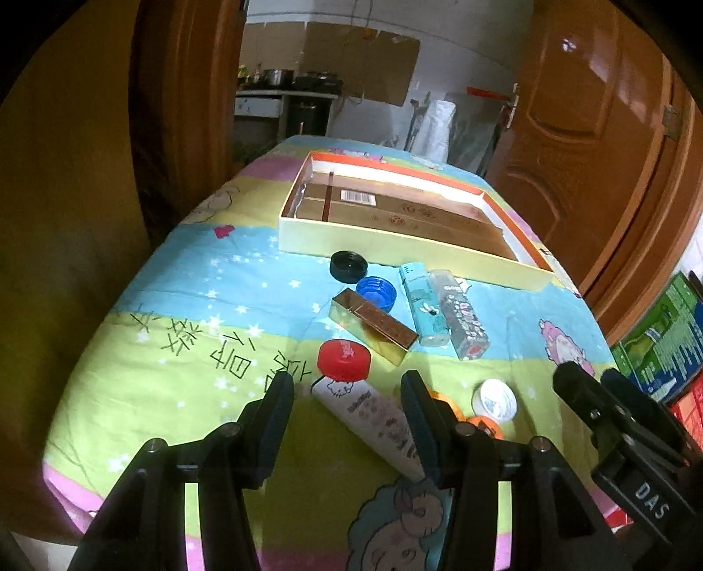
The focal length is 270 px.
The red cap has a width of 0.029 meters.
